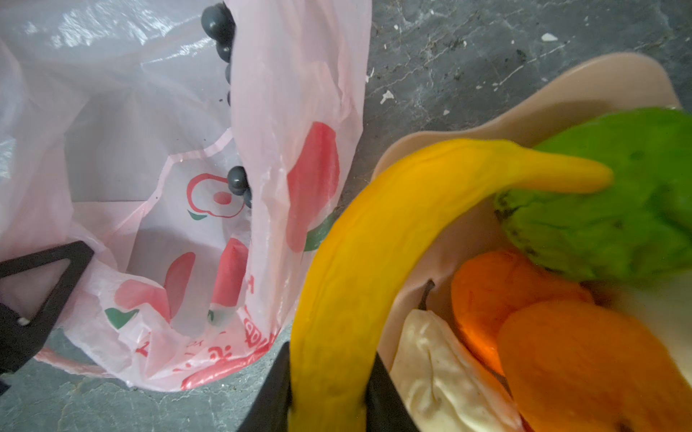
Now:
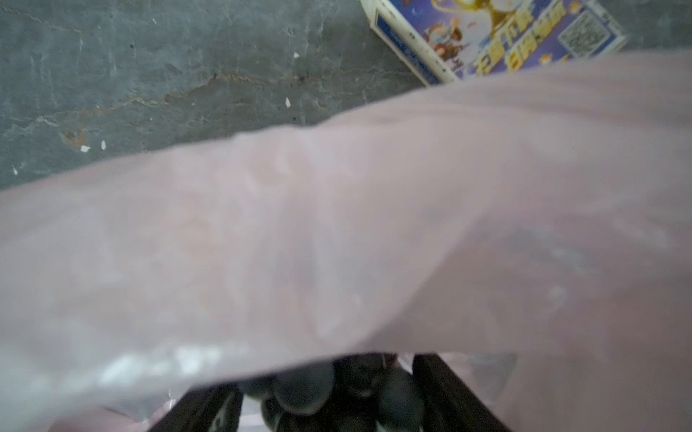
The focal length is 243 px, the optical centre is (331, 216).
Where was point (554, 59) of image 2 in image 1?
out of view
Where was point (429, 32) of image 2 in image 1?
out of view
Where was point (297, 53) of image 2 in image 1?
out of view
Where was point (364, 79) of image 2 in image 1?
out of view
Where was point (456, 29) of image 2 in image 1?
out of view
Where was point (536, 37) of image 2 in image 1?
out of view
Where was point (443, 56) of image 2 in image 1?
out of view
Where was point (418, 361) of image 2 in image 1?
on the gripper
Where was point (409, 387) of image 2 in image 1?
moved
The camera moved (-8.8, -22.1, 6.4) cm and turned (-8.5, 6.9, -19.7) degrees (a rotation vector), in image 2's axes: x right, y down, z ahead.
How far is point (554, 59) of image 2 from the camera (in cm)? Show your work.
In image 1: out of view, so can't triangulate
Estimated depth ≈ 10.1 cm
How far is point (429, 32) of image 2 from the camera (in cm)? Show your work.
In image 1: out of view, so can't triangulate
Estimated depth ≈ 10.7 cm
